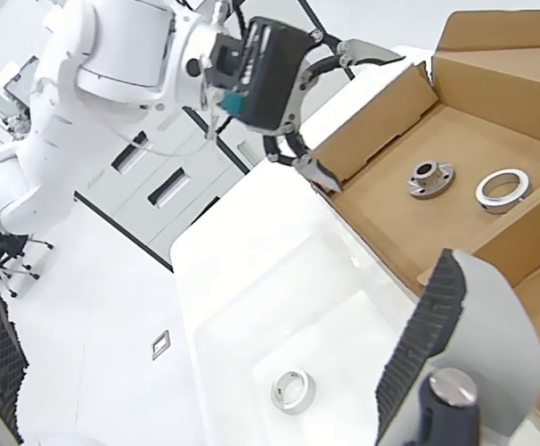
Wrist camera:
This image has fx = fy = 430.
which is deeper the metal flange @ 430,176 or the spot at pixel 48,385
Return JSON.
Answer: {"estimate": "spot at pixel 48,385"}
which is deeper the spot at pixel 423,265 or the spot at pixel 126,291
Return JSON.
Answer: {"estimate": "spot at pixel 126,291"}
which is deeper the spot at pixel 101,388 or the spot at pixel 405,250
Return JSON.
Answer: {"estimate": "spot at pixel 101,388"}
Distance of the spot at pixel 333,400 from the lens, in millimeters? Return JSON.
Answer: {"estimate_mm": 425}
